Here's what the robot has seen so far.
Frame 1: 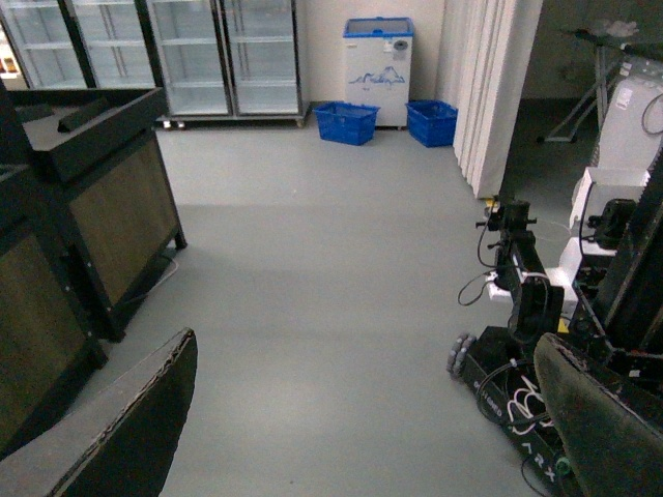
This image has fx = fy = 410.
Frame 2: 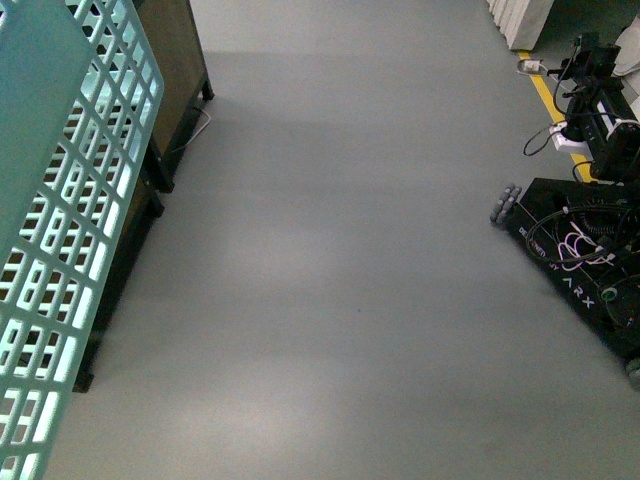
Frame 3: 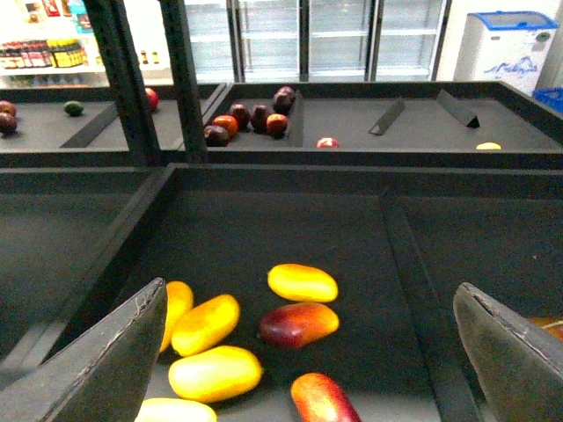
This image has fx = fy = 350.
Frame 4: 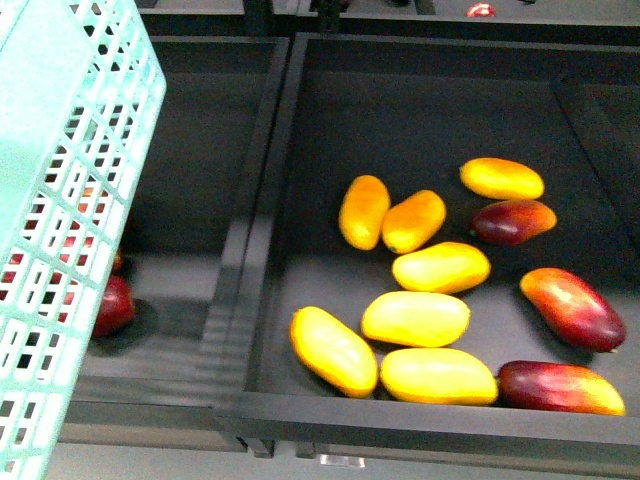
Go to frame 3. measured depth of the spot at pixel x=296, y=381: 44cm
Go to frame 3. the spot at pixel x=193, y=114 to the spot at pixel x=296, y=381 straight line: 66cm
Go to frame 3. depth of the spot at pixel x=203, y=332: 49cm
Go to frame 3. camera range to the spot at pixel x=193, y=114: 85cm
